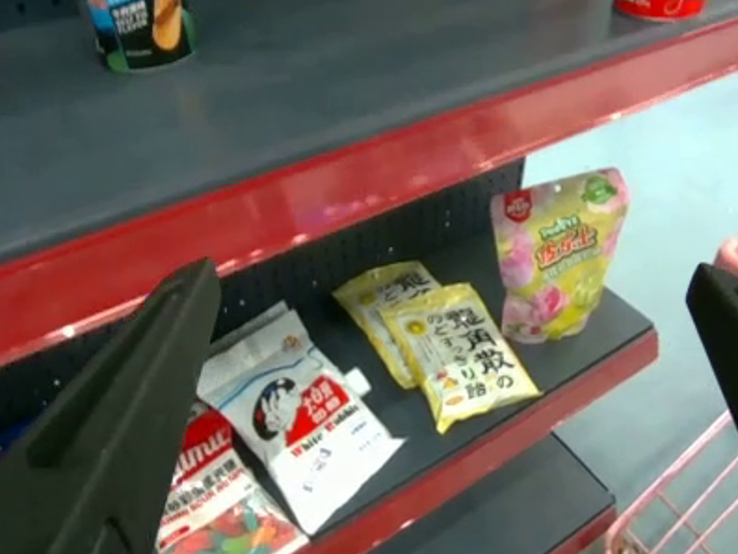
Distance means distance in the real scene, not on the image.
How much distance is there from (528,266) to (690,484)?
2.355ft

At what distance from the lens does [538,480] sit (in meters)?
0.994

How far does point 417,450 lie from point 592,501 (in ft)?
1.573

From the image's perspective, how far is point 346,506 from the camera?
23.99 inches

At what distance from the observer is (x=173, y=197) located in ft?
1.012

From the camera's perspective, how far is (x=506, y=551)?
3.029 ft

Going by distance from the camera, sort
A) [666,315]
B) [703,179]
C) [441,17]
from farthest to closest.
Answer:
[703,179] > [666,315] > [441,17]

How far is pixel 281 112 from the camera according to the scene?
365mm

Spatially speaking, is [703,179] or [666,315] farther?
[703,179]

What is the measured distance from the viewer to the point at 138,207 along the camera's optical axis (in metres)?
0.304

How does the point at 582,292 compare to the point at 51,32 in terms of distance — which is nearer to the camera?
the point at 51,32

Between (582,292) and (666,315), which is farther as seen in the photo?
(666,315)

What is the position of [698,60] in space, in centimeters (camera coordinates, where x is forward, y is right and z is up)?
(44.7, 24.8, 16.3)

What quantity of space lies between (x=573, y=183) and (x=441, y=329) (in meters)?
0.233

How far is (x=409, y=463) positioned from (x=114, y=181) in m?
0.440

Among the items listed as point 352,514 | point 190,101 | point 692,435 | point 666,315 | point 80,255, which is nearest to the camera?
point 80,255

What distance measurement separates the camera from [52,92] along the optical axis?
16.20 inches

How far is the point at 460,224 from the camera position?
0.888 metres

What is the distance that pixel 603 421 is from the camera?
47.48 inches

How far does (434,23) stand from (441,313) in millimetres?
386

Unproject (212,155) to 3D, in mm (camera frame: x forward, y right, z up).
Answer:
(334, -82, 64)

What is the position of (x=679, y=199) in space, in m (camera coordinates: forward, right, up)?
(1.898, 1.001, 0.247)

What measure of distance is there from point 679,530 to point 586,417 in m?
0.272
